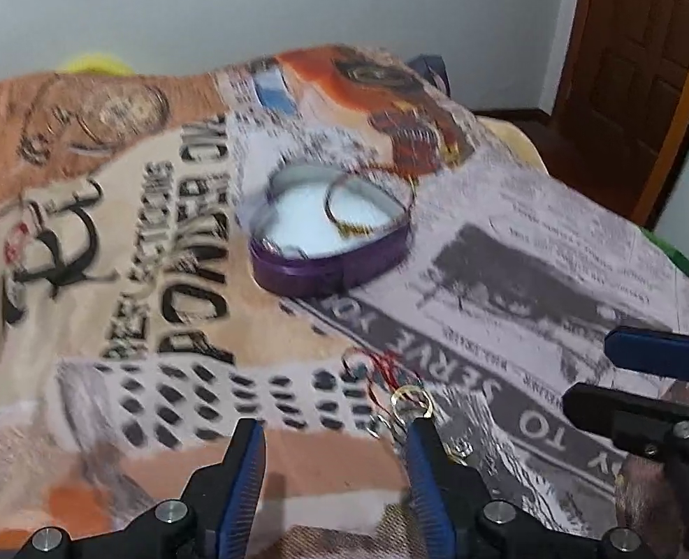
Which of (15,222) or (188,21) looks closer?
(15,222)

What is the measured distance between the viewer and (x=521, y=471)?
0.549 ft

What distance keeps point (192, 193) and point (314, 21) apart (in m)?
1.296

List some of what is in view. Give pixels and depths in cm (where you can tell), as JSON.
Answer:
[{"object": "printed blanket", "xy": [141, 264], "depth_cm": 25.7}, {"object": "wooden door", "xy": [651, 13]}, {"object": "purple heart-shaped tin", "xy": [330, 236], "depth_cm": 26.9}, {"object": "gold ring", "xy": [396, 393]}]

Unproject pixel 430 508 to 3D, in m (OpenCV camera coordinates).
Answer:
(0.019, 0.051, 0.085)

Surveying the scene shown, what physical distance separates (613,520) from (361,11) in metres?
1.624

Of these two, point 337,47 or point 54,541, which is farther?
point 337,47

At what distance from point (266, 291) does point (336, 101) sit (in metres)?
0.436

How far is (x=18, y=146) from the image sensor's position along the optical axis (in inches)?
16.73

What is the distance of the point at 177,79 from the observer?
73.5cm

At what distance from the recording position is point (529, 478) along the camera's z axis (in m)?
0.163

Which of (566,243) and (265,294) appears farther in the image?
(566,243)

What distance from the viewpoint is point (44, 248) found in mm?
245

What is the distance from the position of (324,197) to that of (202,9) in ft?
4.036

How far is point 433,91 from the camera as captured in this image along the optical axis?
0.649 m

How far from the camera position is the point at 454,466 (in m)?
0.094

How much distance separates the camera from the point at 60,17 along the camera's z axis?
89.5cm

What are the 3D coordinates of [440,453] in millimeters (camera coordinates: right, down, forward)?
(24, 43, 99)
